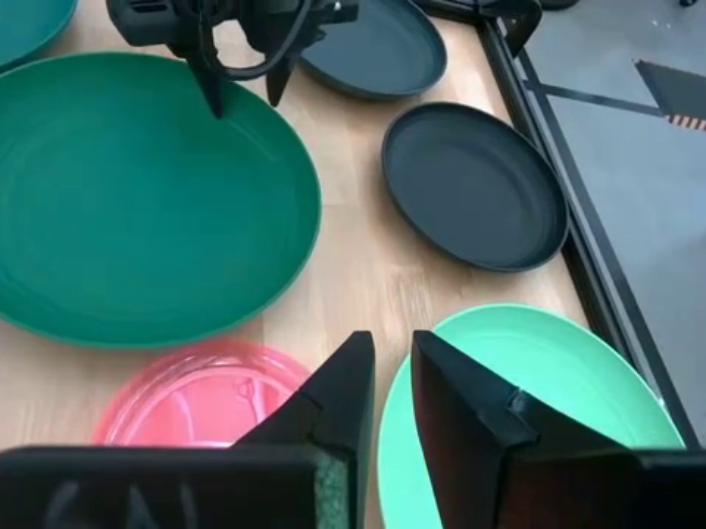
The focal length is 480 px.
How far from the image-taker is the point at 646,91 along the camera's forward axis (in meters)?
2.558

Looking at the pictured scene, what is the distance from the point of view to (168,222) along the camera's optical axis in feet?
1.147

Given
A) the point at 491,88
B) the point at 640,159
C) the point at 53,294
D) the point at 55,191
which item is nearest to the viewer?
the point at 53,294

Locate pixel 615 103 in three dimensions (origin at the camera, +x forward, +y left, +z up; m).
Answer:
(2.405, -1.323, 0.812)

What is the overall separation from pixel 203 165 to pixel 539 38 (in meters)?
2.617

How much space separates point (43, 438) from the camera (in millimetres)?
262

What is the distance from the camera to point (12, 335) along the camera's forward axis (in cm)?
28.2

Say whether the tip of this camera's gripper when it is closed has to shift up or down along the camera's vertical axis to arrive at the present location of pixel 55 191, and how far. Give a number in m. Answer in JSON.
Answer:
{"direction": "up", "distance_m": 0.071}

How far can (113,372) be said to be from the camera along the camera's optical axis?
11.45 inches

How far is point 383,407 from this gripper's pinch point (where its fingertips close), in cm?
23.7

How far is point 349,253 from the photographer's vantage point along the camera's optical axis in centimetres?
39.0

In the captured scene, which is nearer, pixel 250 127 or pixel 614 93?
pixel 250 127

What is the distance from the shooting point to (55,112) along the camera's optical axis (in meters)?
0.350

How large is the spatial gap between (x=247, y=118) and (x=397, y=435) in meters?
0.276

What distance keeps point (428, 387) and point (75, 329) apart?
26.4 cm

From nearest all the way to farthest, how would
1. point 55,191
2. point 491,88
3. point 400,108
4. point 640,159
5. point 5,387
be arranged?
1. point 5,387
2. point 55,191
3. point 400,108
4. point 491,88
5. point 640,159

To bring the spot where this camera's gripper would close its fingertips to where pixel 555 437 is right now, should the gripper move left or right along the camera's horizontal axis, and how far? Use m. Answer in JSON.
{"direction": "right", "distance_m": 0.017}

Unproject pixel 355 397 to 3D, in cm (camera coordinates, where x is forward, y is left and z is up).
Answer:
(7.2, 0.0, -2.0)

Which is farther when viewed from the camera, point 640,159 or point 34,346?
point 640,159

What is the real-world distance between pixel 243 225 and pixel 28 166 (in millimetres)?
155

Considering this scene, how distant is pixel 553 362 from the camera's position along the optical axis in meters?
0.384

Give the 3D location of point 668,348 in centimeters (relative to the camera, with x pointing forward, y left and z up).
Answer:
(171.3, -113.4, -30.4)

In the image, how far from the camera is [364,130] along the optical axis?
18.35 inches

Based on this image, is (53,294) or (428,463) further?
(53,294)

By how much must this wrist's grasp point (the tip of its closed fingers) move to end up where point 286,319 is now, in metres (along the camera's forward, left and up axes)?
(0.235, 0.057, -0.021)

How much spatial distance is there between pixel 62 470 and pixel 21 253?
33.4 centimetres

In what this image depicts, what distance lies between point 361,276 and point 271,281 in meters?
0.082
